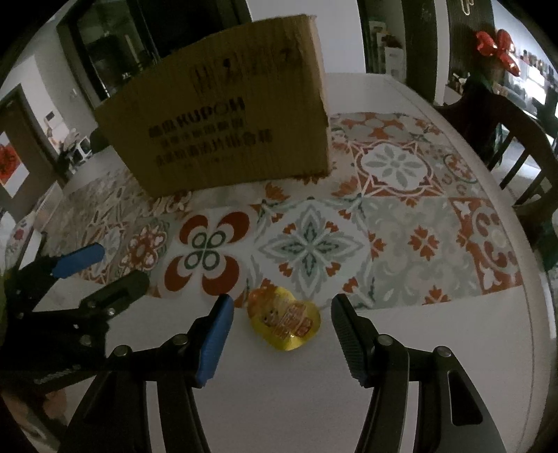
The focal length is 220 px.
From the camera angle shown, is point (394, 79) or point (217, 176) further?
point (394, 79)

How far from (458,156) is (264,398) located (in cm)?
31.4

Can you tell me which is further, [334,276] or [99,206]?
[99,206]

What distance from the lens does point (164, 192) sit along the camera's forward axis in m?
0.23

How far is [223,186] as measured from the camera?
225mm

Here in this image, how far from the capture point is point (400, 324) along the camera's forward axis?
0.11 m

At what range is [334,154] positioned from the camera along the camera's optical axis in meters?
0.22

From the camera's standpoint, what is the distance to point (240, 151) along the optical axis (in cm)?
18.1

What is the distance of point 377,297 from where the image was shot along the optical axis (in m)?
0.13

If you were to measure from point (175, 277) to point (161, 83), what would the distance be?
16.7 cm

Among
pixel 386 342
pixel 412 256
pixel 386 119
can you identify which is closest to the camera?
pixel 386 342

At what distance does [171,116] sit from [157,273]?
0.471ft

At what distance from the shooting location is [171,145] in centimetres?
17.5

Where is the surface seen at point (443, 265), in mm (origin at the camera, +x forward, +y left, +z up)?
(126, -119, -19)

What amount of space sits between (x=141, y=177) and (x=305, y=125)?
200mm

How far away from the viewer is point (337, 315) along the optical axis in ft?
0.33

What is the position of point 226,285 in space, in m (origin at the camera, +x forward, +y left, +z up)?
(0.156, 0.042, -0.034)

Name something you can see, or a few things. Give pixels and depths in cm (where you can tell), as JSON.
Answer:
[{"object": "tiled-pattern mat", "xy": [401, 223], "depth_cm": 15.4}, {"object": "brown cardboard box", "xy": [223, 121], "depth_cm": 15.4}, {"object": "white table", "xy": [465, 337]}]
